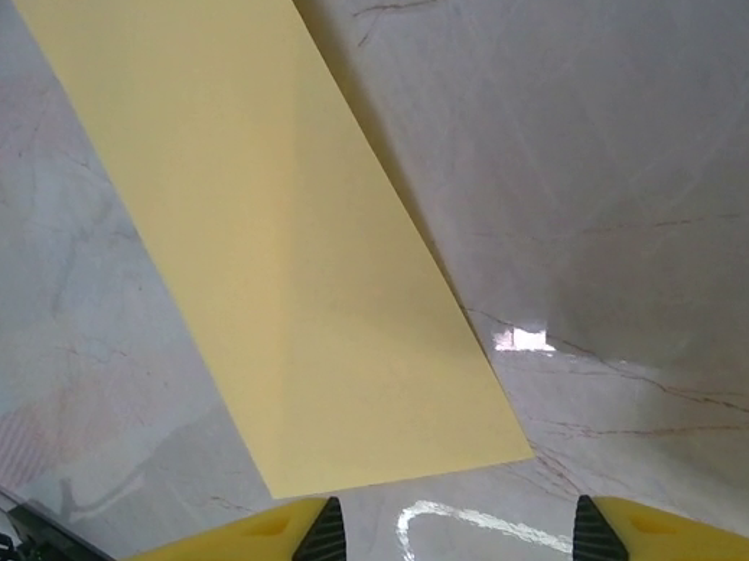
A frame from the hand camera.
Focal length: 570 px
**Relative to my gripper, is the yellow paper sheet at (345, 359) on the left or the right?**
left

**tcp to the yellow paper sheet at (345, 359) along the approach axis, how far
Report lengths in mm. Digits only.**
55

